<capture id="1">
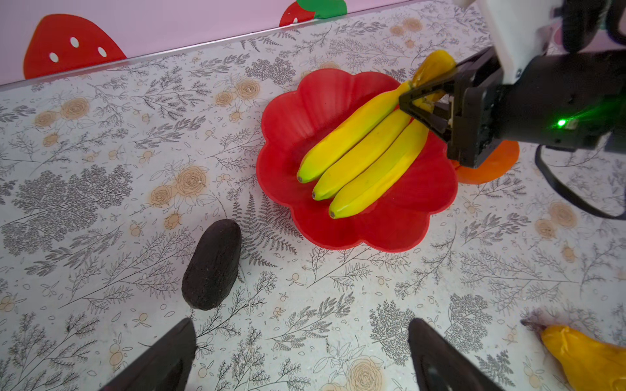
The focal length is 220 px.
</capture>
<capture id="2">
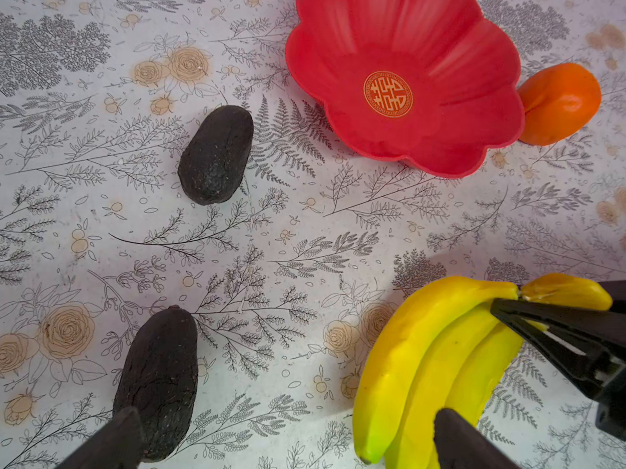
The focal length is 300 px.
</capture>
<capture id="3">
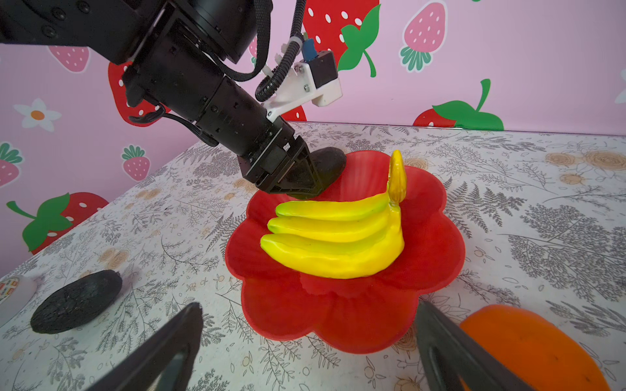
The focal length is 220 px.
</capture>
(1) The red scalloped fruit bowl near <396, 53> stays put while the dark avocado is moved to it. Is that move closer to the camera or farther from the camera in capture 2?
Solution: farther
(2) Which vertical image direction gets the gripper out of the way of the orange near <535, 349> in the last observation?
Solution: up
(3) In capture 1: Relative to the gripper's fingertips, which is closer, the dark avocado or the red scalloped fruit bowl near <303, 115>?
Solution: dark avocado
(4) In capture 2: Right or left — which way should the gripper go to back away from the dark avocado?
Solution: right
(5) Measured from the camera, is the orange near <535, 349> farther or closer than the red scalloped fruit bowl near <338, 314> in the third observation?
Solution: closer
